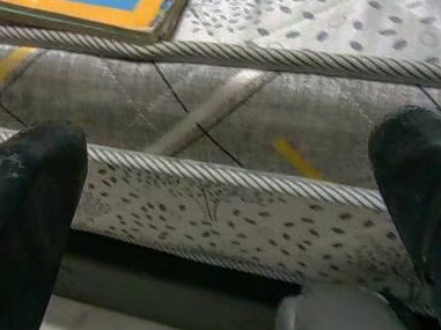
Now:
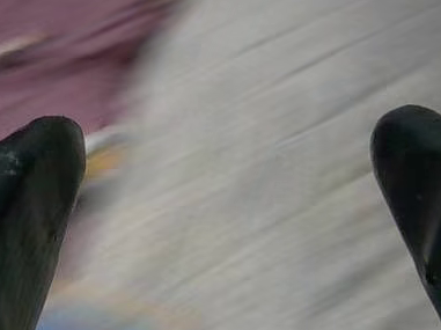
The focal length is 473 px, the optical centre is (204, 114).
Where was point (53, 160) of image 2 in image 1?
on the gripper
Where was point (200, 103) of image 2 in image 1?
out of view
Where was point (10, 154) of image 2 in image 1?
on the gripper
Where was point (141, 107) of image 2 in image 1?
out of view
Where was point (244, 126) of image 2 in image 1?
out of view
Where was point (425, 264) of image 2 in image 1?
on the gripper
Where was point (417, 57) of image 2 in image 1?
out of view
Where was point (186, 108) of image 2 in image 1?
out of view
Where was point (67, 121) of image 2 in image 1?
on the gripper
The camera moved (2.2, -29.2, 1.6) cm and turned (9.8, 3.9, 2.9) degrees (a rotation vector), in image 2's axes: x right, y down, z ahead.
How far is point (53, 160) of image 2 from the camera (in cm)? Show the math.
Same point in image 1: it moves with the camera, so can't triangulate
Depth ≈ 8.5 cm
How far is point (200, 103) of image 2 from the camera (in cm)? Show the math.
Same point in image 1: out of view, so can't triangulate
Depth ≈ 63.0 cm
